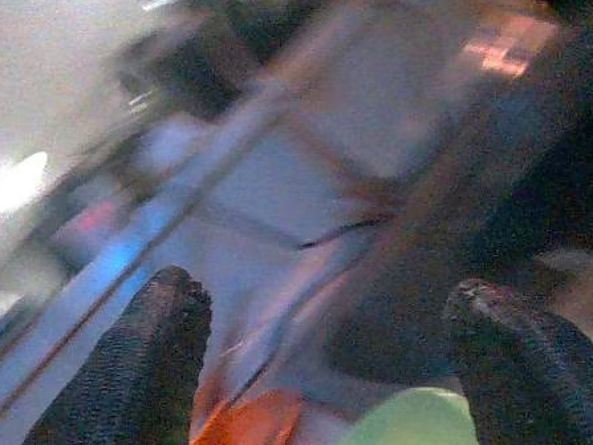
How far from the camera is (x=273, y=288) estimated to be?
2.160 ft

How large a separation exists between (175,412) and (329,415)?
1.051 ft

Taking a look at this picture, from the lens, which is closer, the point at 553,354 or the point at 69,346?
the point at 553,354

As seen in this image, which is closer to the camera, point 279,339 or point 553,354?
point 553,354

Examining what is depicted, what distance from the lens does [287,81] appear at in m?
0.697

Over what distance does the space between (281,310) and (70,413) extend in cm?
59.9

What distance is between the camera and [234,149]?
2.156 ft

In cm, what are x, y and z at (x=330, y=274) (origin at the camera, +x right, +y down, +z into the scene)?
(4.3, 6.6, 66.7)

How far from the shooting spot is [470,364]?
0.091 metres

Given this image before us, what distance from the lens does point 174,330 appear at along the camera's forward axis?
0.259 feet

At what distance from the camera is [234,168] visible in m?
0.662

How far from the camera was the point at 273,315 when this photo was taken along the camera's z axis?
652 mm

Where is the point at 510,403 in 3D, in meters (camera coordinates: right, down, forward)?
(0.032, 0.027, 0.078)

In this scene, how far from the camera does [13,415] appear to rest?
55.3 centimetres

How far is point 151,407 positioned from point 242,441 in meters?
0.422

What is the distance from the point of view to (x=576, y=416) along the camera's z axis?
0.207 ft

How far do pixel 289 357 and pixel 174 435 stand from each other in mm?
504

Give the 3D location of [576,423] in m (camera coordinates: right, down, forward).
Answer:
(0.033, 0.024, 0.063)

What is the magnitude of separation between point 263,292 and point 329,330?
0.449 ft
